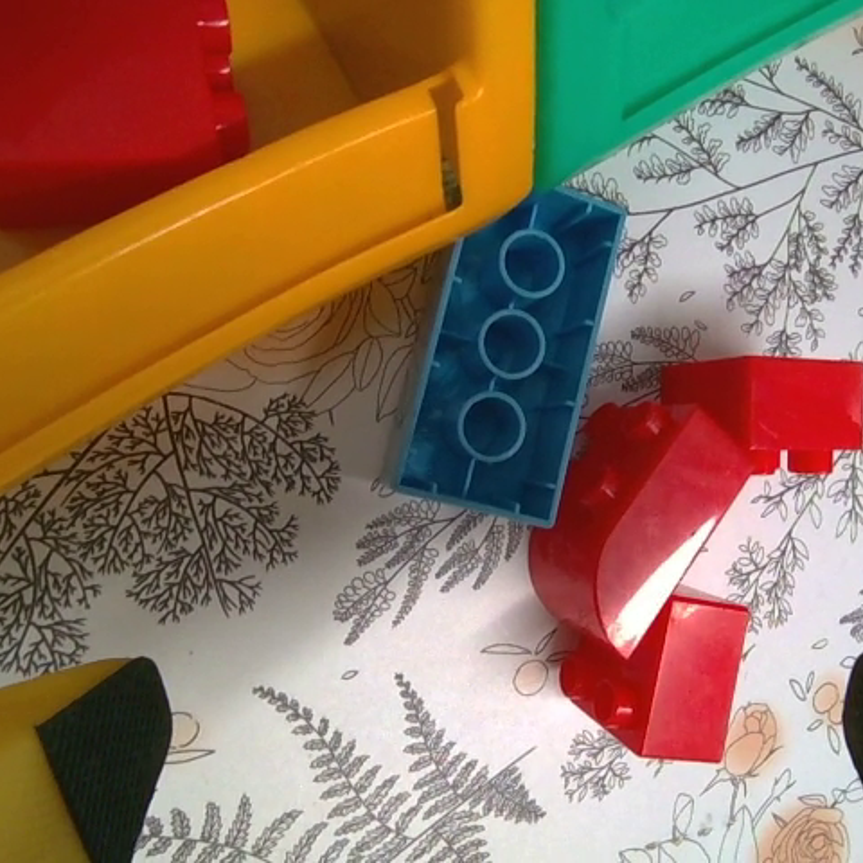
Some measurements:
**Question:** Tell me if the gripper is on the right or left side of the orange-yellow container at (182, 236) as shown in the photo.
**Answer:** right

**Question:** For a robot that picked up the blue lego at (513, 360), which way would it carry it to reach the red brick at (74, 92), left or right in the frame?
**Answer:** left

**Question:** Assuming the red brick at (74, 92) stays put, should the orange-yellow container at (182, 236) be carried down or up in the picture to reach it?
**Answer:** up

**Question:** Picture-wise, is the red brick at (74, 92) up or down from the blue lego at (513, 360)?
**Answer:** up

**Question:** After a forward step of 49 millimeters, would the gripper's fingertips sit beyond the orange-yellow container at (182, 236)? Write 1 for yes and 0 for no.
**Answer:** 1

